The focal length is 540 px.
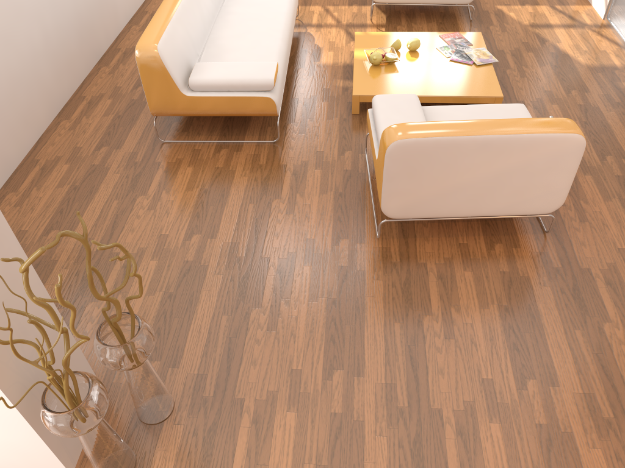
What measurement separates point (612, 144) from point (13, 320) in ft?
11.2

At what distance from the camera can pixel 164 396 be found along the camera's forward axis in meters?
2.11

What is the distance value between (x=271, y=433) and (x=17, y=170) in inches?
95.9

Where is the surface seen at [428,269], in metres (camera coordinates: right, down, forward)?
(0.58, 0.18, 2.71)

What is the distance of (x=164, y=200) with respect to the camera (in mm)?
3153

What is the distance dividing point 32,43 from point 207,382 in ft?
8.74

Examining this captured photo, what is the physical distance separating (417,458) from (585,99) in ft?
9.70

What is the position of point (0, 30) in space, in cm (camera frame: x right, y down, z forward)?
(-187, -122, 324)

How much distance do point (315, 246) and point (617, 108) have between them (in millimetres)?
2439

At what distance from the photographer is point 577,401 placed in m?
2.18

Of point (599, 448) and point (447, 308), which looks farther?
point (447, 308)

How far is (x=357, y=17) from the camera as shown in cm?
494

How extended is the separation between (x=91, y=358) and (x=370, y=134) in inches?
72.7

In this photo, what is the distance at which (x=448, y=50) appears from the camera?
4.07 m

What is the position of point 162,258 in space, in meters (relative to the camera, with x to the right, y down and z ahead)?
(-0.78, 0.13, 2.82)

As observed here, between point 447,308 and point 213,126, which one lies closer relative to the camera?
point 447,308

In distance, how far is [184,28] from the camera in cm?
354

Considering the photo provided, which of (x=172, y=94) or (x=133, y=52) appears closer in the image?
(x=172, y=94)

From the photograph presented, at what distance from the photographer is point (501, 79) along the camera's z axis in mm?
4052

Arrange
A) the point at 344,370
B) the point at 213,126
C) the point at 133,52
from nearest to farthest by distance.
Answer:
the point at 344,370 → the point at 213,126 → the point at 133,52

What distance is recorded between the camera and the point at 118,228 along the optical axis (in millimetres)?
2996

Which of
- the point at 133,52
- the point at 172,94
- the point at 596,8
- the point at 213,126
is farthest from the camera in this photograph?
the point at 596,8

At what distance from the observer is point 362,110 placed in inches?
149
